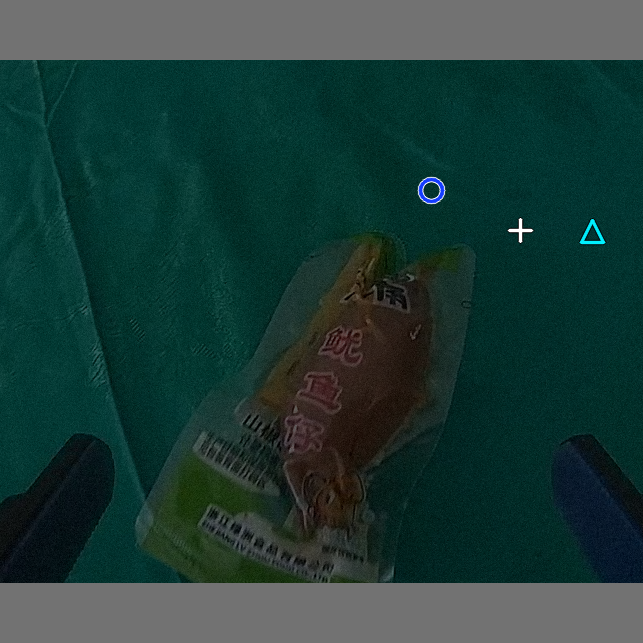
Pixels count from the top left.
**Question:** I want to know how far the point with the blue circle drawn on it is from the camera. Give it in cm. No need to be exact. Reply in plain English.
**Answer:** Somewhere near 18 cm.

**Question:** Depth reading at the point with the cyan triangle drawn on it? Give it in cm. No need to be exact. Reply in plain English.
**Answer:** The depth is 17 cm.

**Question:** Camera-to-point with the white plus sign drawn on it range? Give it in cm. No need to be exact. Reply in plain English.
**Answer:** Depth: 17 cm.

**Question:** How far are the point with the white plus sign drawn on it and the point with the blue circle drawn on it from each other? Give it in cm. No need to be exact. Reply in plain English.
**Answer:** It comes to 3 cm.

